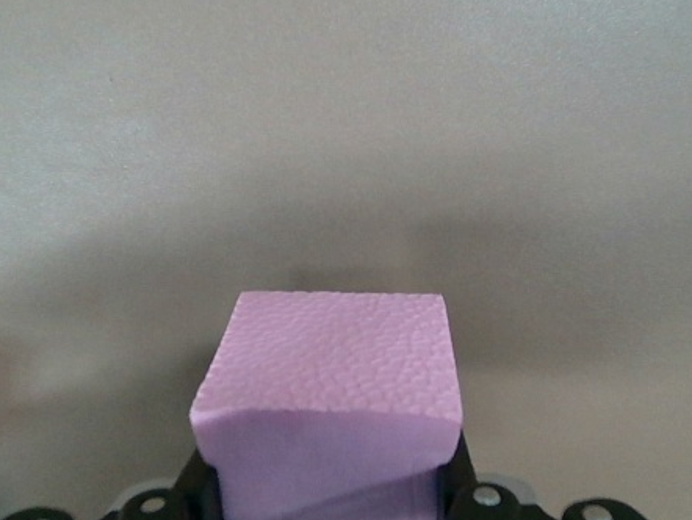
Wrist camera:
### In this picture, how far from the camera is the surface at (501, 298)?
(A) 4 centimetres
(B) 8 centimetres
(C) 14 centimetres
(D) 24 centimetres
D

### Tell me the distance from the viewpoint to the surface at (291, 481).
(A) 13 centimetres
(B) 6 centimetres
A

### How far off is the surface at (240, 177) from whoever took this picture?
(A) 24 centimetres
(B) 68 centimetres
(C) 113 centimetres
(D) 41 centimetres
A

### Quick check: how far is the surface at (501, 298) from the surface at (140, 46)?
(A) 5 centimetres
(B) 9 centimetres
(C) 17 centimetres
C

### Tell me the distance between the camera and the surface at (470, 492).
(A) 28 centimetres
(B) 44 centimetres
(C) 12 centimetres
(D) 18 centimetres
C

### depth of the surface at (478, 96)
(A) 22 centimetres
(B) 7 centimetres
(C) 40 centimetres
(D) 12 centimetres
A

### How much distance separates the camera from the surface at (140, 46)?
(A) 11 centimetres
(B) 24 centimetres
B

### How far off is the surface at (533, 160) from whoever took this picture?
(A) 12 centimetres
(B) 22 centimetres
B

